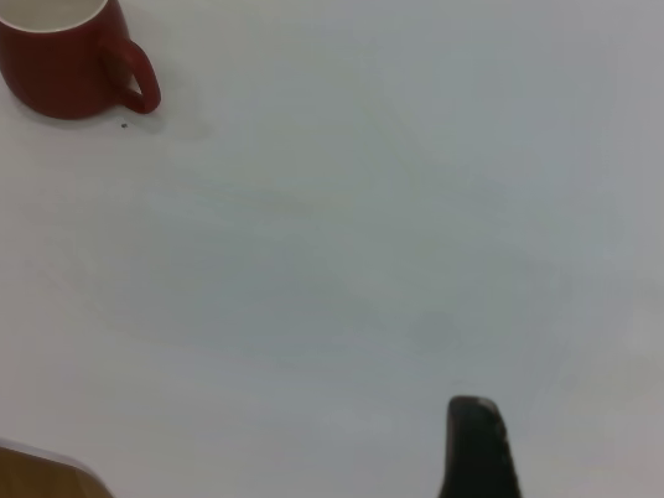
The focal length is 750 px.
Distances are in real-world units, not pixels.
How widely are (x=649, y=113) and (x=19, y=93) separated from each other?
0.49m

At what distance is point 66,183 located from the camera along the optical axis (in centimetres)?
54.4

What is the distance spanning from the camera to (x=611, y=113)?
24.23 inches

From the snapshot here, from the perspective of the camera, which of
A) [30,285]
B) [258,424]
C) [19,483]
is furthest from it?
[19,483]

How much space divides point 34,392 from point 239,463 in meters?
0.13

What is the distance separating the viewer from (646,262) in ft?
1.79

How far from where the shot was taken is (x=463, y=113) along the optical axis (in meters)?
0.60

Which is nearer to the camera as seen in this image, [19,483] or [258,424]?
[258,424]

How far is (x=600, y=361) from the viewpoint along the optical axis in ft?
1.65

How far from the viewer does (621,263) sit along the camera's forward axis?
54.3 cm

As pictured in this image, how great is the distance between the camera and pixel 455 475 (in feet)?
0.33

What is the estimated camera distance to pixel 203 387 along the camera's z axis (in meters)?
0.48

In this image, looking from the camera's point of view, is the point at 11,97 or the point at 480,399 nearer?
the point at 480,399

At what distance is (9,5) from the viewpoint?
533mm

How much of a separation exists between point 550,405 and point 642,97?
29.3 cm

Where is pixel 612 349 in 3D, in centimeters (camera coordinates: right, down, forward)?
(18.9, 6.8, 50.8)

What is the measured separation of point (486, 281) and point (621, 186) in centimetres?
14.3

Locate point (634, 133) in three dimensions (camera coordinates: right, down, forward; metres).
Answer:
(0.244, -0.093, 0.606)

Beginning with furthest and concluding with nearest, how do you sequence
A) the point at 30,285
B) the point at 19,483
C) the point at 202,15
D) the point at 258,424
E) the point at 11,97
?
the point at 19,483 > the point at 202,15 > the point at 11,97 > the point at 30,285 > the point at 258,424

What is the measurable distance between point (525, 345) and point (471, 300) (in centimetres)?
4.7

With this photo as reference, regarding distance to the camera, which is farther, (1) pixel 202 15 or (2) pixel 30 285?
(1) pixel 202 15

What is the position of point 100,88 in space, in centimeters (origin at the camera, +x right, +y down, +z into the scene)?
(-16.6, -11.6, 54.9)
